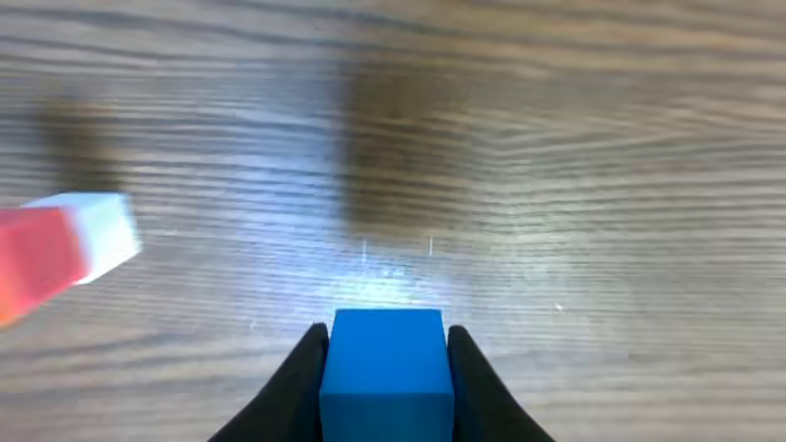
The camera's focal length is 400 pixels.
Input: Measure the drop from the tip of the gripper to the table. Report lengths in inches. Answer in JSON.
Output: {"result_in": 2.5}
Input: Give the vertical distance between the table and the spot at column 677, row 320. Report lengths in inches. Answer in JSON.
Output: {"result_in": 0.0}
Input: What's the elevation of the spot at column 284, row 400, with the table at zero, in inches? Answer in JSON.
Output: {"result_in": 3.8}
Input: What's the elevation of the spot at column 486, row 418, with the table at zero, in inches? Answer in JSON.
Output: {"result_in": 3.9}
